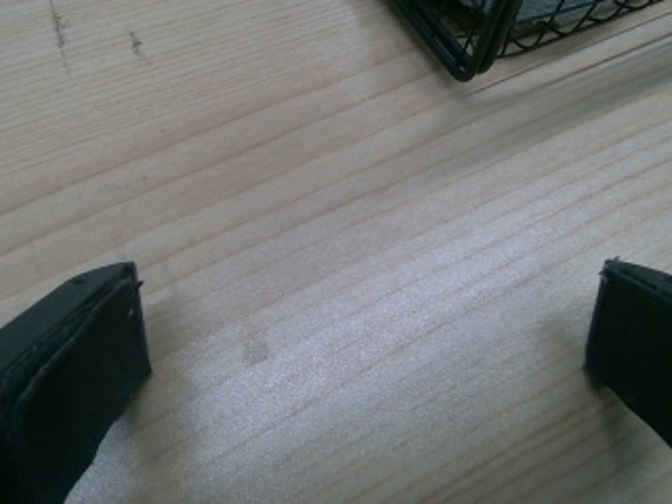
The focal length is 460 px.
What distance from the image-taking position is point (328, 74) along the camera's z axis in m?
0.134

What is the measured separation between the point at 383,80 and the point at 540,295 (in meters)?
0.073

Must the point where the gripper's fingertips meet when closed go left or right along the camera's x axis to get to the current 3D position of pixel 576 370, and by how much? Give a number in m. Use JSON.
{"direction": "right", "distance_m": 0.047}

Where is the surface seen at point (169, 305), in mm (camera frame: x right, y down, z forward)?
(-38, 12, 103)

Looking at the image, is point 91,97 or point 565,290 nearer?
point 565,290

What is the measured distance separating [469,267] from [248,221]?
5.4cm

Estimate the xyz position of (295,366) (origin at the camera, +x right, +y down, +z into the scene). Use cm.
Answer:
(-0.9, 2.5, 9.8)

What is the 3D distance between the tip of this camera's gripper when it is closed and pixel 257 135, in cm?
4.9

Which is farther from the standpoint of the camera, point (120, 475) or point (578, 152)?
point (578, 152)

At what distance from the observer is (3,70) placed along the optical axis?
0.132 metres

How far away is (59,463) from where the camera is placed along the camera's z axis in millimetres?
60

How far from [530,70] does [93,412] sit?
14.0cm

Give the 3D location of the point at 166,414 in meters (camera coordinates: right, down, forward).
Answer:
(-0.035, 0.034, 0.093)

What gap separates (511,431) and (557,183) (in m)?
0.064

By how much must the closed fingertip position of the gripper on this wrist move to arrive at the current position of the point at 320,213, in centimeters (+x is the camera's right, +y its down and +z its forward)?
(-0.9, -1.7, 0.0)

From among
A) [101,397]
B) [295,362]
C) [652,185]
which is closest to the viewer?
[101,397]

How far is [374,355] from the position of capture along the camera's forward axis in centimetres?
10.0

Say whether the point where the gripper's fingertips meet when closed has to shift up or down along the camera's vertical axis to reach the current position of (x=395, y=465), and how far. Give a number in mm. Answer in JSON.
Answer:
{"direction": "down", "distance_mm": 35}

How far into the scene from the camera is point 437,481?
0.293ft

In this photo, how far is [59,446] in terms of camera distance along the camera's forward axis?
0.060 metres

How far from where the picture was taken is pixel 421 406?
95 mm

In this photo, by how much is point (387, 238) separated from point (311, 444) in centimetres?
5.0

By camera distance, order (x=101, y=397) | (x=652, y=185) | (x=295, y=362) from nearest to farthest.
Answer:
(x=101, y=397) < (x=295, y=362) < (x=652, y=185)

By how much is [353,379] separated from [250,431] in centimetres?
2.4

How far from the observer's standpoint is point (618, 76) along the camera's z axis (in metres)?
0.136

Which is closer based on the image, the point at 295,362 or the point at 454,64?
the point at 295,362

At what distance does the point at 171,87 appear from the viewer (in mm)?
130
